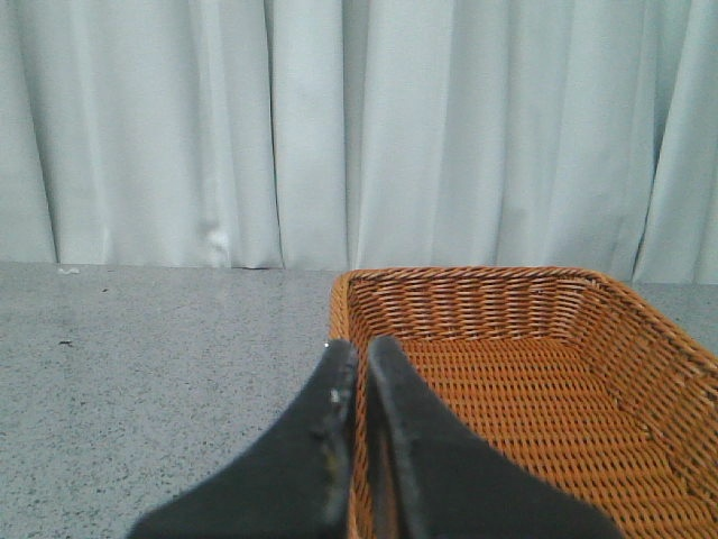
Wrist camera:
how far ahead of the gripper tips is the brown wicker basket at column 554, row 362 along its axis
That'd be 291 millimeters.
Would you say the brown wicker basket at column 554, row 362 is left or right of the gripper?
Looks like right.
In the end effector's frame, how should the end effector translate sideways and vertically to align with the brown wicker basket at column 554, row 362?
Move 163 millimeters to the right and 174 millimeters down.
